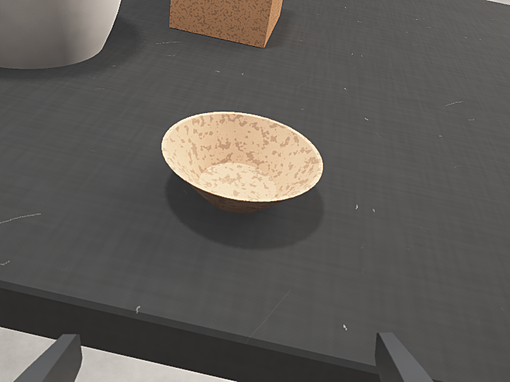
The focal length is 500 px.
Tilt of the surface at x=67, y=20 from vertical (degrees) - 15 degrees
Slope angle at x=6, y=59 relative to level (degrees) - 66 degrees
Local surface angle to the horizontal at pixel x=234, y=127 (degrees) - 49 degrees
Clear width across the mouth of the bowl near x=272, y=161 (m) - 0.079 meters
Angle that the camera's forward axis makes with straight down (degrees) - 54 degrees
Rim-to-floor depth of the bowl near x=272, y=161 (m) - 0.021 meters
